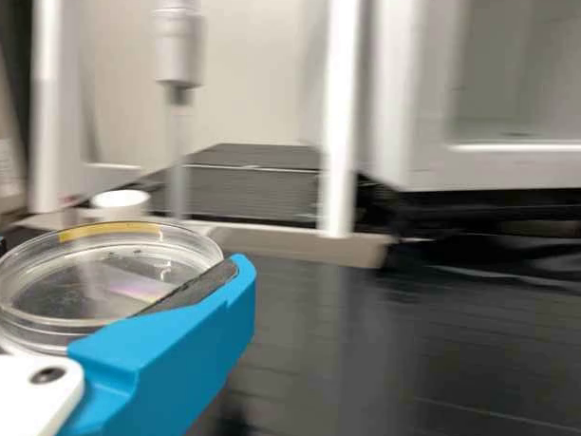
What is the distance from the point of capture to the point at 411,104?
26.4cm

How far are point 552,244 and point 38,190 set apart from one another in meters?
0.432

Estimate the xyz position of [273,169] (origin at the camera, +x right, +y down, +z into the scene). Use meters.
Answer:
(-0.024, -0.071, 0.623)

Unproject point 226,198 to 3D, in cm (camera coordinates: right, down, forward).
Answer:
(-7.1, -2.2, 47.4)

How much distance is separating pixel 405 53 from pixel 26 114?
0.328 meters

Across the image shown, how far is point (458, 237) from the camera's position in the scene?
0.342m

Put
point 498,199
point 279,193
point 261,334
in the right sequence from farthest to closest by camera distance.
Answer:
point 279,193
point 498,199
point 261,334

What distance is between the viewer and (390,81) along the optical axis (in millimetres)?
287

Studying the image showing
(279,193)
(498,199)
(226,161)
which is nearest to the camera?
(498,199)

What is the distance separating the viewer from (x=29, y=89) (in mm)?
385

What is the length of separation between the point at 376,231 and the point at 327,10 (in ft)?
0.723

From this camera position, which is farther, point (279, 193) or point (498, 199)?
point (279, 193)

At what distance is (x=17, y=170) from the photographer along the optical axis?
1.252 feet

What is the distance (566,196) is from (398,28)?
16.8 cm

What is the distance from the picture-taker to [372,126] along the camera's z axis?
320mm

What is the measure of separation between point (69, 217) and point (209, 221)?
0.133 m

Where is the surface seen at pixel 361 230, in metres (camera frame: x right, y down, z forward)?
(0.061, 0.011, 0.366)

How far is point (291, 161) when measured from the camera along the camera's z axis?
68.1cm

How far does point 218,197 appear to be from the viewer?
478 millimetres

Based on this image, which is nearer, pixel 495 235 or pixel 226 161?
pixel 495 235

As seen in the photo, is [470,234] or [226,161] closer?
[470,234]

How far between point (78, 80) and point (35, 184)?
10.5 cm

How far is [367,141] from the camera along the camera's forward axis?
329 millimetres
